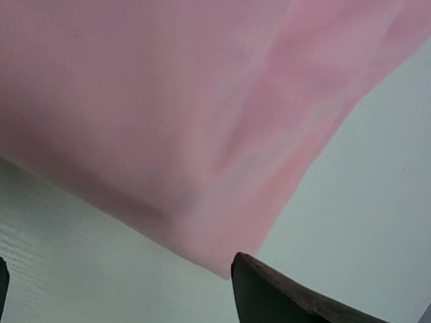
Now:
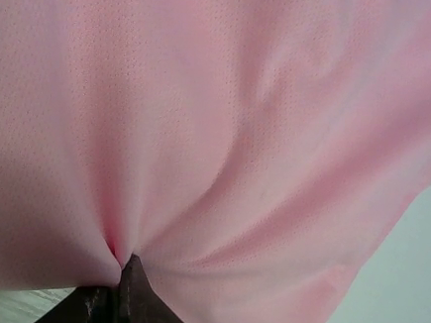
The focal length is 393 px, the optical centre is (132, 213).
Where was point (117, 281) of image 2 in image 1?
on the gripper
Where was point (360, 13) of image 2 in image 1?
out of view
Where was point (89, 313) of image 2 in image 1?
on the gripper
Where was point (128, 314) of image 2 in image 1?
on the gripper
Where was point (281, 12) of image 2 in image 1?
out of view
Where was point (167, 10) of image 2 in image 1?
out of view
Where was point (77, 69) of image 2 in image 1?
out of view
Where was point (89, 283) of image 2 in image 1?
on the gripper
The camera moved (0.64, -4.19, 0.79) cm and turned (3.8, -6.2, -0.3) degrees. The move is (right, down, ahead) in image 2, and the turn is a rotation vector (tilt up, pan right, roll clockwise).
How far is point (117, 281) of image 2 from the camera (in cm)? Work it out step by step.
Same point in image 1: it moves with the camera, so can't triangulate
Depth by eye ≈ 11.5 cm
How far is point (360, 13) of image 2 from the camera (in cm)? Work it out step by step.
Same point in image 1: out of view, so can't triangulate
Depth by eye ≈ 14.6 cm
